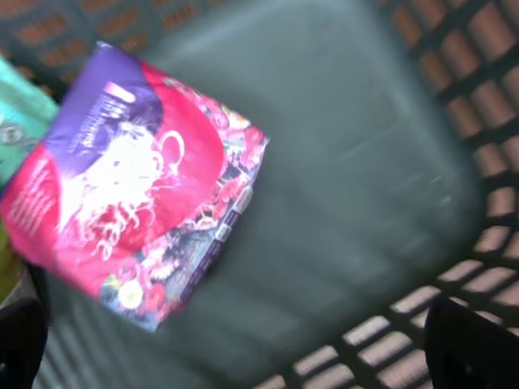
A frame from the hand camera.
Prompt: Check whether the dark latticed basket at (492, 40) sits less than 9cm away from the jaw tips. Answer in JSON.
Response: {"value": false}

